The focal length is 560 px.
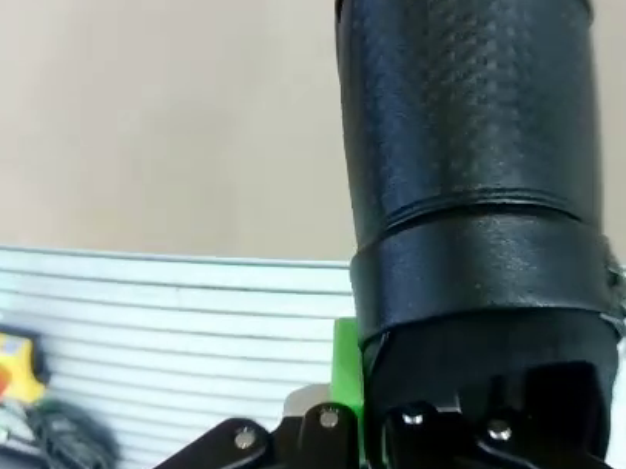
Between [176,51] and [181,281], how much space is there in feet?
0.98

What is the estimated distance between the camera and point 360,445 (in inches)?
4.82

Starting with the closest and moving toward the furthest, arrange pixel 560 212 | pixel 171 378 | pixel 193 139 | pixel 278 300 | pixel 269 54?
pixel 560 212
pixel 269 54
pixel 193 139
pixel 278 300
pixel 171 378

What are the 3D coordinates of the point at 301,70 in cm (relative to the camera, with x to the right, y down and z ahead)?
(-0.8, -10.2, 33.9)

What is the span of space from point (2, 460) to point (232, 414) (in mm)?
444

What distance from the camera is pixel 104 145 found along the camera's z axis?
382mm

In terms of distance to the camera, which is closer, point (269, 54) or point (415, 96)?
point (415, 96)

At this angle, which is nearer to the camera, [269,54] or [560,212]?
[560,212]

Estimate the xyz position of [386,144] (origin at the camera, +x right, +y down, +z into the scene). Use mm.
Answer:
(18, -22, 138)

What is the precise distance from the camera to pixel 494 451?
0.338ft

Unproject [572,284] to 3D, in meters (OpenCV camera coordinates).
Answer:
(0.058, 0.012, 0.117)

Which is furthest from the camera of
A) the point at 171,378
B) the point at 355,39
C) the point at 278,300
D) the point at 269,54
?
the point at 171,378

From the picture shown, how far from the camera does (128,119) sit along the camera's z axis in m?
0.37

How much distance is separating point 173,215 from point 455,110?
300 millimetres

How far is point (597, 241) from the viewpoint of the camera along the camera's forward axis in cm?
12.6

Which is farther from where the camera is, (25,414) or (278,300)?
(25,414)

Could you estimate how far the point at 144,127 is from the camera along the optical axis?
372 millimetres

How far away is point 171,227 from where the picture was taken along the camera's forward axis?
402mm

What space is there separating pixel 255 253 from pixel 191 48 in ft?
0.49

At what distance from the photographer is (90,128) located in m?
0.38

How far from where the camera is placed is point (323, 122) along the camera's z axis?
0.35m

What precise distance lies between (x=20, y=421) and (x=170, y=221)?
50.4cm

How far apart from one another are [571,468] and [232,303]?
0.52 meters
